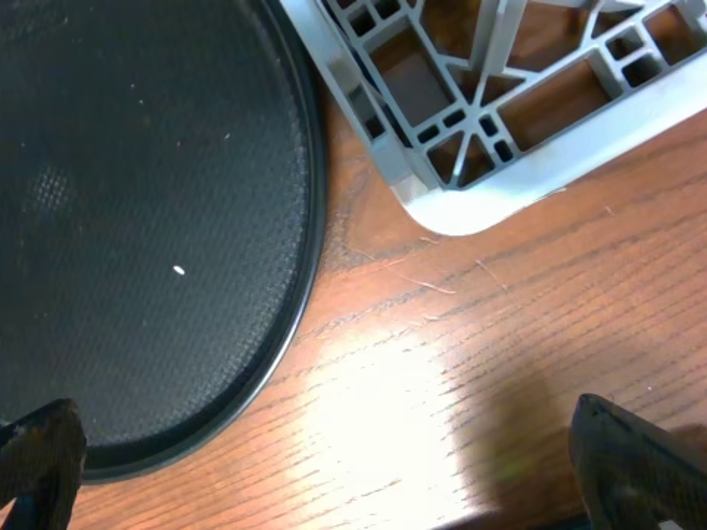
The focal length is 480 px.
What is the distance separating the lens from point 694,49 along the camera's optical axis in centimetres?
21.2

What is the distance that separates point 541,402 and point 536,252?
76 mm

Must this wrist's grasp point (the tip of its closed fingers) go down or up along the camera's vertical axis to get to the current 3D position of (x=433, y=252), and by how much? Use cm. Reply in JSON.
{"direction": "up", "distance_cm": 4.1}

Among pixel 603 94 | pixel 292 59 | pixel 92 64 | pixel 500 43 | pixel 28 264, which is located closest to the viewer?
pixel 500 43

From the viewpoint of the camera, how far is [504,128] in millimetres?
219

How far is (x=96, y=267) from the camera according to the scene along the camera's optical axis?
0.283m

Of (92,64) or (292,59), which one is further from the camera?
(92,64)

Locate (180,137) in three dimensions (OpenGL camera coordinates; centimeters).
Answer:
(-9.8, 7.2, -26.4)

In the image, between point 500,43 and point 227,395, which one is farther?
point 227,395

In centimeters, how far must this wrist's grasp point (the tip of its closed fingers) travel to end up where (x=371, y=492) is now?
19.7

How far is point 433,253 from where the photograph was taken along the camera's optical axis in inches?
9.79

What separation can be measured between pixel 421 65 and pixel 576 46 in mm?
70

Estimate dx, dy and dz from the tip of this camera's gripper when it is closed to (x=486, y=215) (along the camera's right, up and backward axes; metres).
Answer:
(0.064, 0.056, -0.119)

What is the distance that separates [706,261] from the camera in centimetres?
22.6

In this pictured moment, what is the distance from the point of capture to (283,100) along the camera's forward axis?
0.827 ft

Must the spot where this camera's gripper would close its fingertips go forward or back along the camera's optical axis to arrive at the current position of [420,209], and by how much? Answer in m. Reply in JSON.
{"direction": "forward", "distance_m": 0.120}

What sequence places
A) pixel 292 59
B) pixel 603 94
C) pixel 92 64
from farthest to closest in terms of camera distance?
pixel 92 64
pixel 292 59
pixel 603 94

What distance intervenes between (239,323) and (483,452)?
0.488ft

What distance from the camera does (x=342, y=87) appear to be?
15.6cm

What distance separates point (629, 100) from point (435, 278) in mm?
114

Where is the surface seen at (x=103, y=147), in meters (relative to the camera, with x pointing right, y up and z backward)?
(-0.148, 0.070, -0.274)

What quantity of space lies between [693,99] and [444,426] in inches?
7.26

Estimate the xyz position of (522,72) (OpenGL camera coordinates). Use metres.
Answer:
(0.075, 0.086, -0.216)

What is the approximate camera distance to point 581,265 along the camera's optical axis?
0.236 metres

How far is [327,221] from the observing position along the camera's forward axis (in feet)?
0.844

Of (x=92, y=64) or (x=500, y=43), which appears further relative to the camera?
(x=92, y=64)

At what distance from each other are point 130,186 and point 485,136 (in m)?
0.199
